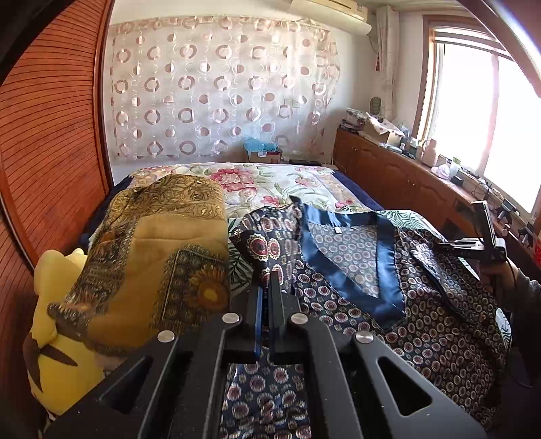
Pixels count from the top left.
Of the point at (248, 134) and the point at (410, 263), the one in front from the camera's view is the point at (410, 263).
The Euclidean distance from the point at (328, 158) to the point at (192, 310) measures 2.32 m.
The point at (328, 158) and the point at (279, 78) differ in depth, and the closer of them is the point at (279, 78).
Looking at the point at (153, 72) and the point at (192, 310), the one further back is the point at (153, 72).
Measured from the camera, the point at (96, 158) is 0.74 m away.
Going straight from the point at (248, 134) to the point at (153, 72) covers 1.11 m.
